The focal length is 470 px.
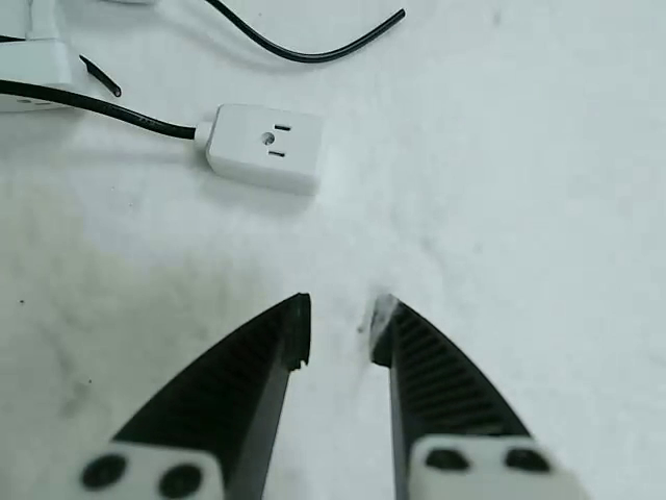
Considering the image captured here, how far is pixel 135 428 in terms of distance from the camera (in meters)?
0.08

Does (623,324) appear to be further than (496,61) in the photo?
No

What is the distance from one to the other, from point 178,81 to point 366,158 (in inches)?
3.80

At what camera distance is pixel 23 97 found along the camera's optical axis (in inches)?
7.80

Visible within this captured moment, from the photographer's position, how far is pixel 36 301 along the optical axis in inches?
7.86

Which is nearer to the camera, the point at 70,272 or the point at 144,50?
the point at 70,272

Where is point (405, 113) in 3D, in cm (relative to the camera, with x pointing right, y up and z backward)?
(3.7, 6.2, -22.3)

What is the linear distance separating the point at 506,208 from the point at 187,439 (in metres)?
0.18

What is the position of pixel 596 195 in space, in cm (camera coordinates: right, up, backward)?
(12.2, 2.2, -21.5)

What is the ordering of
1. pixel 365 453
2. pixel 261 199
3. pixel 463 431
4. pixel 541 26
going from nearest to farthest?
1. pixel 463 431
2. pixel 365 453
3. pixel 261 199
4. pixel 541 26

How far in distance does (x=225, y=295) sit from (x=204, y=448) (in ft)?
0.41

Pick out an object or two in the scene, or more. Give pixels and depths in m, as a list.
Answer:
- outlet socket (266, 145): 0.196 m

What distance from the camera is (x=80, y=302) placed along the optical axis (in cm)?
20.0

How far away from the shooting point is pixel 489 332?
0.20 m

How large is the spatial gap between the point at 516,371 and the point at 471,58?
147 millimetres

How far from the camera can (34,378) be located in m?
0.19

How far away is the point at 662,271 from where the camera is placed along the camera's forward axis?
20.7 cm

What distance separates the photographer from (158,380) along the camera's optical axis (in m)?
0.19
